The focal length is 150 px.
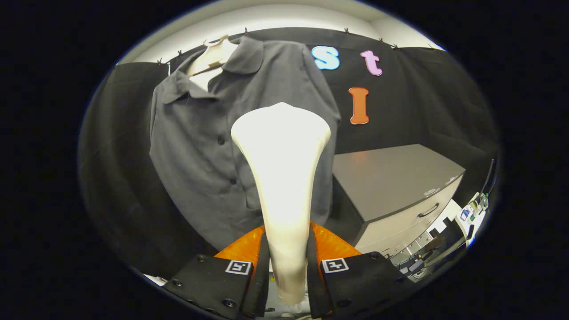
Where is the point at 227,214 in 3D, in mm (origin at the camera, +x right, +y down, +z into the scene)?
(-162, 146, 343)

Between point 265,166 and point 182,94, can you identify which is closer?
point 265,166

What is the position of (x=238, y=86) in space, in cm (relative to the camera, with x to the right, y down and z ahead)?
(-9.6, -17.4, 22.8)

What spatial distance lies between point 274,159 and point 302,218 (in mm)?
56

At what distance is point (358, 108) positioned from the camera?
35.65 inches

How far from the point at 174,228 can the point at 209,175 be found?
2.657ft

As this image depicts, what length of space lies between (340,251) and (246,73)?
0.319 m

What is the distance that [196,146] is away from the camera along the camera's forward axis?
276 millimetres

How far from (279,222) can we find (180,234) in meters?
1.067

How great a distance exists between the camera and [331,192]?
0.320 metres

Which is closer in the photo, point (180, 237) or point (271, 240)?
point (271, 240)

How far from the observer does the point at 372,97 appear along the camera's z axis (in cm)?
85.9

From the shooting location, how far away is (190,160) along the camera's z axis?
0.928 feet

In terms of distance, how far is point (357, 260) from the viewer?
61mm

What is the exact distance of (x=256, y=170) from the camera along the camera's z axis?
10.9cm

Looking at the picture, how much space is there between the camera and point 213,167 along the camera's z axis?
0.980 feet

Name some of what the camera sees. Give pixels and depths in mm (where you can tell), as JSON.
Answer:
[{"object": "steamer", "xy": [281, 178], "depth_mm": 105}, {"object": "grey cabinet", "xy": [396, 178], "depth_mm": 352}, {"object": "shirt", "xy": [213, 146], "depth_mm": 281}, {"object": "pale mannequin", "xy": [213, 55]}]

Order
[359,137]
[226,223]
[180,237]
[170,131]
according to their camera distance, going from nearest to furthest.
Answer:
[170,131], [226,223], [180,237], [359,137]
